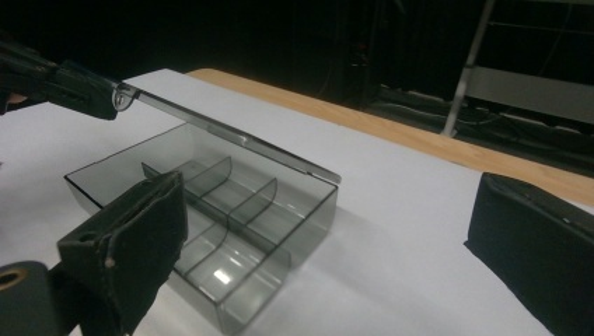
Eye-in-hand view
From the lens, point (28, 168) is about 32.3 cm away.
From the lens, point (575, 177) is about 35.4 cm away.
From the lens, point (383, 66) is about 208.6 cm away.
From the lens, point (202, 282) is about 21.2 cm away.
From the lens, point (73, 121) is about 41.5 cm away.
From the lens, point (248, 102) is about 46.9 cm away.
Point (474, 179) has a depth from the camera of 31.5 cm.
